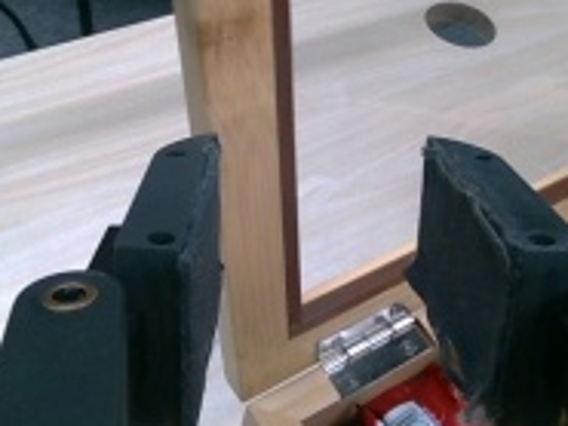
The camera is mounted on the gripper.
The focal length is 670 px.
1. What's farther from the viewpoint: pixel [403, 243] or pixel [201, 72]?
Pixel [403, 243]
2. What's farther from the viewpoint: pixel [47, 173] or pixel [412, 96]?
Pixel [47, 173]
3. What's farther from the viewpoint: pixel [173, 350] or pixel [136, 139]?
Pixel [136, 139]
4. what depth is pixel [161, 320] at
Roughly is fine.
8 centimeters
5. What is the Euclidean distance between pixel [173, 350] and pixel [201, 72]? Roughly is fine.
8 centimeters
6. Length of the straight line joining pixel [136, 139] and pixel [47, 173]? Roughly is fine.
5 centimeters
